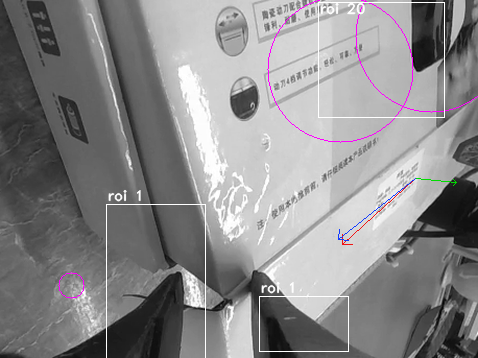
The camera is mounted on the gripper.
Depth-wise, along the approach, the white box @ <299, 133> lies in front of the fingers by 0.041 m.
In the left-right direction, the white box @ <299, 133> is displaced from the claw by 0.030 m to the right.
